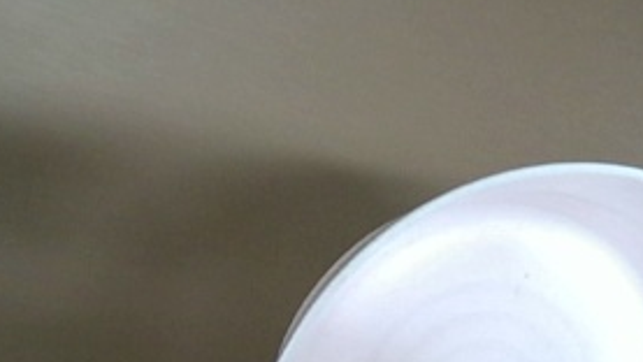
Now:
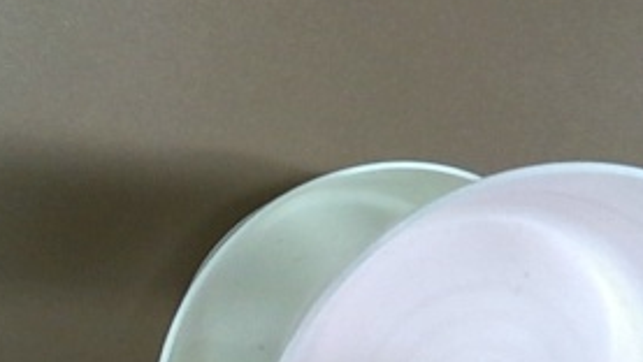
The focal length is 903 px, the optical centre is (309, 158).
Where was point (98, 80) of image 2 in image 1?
hidden
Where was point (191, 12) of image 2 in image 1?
out of view
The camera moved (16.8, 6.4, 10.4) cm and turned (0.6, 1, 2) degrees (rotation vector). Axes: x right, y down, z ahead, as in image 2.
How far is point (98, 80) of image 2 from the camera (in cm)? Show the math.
Same point in image 1: hidden, so can't triangulate
Depth by eye ≈ 23.0 cm
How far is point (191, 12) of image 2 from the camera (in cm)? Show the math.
Same point in image 1: out of view, so can't triangulate
Depth by eye ≈ 23.4 cm
